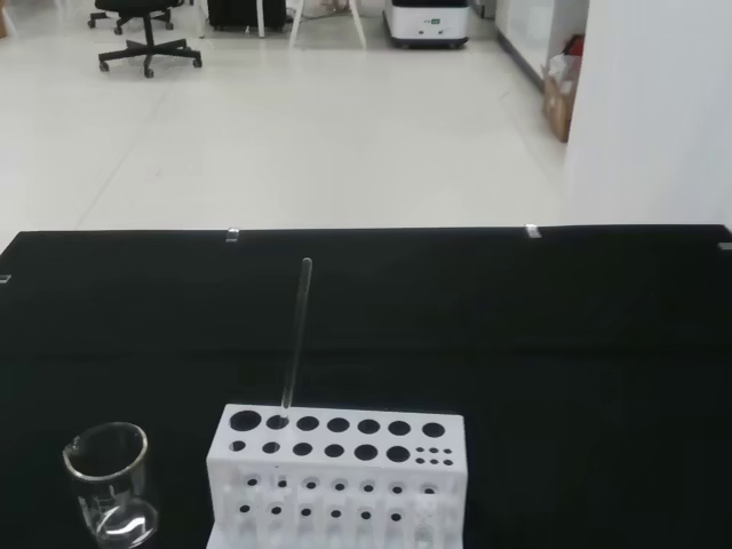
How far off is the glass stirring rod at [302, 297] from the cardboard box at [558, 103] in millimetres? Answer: 3172 mm
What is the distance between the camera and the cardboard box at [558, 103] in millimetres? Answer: 3487 mm
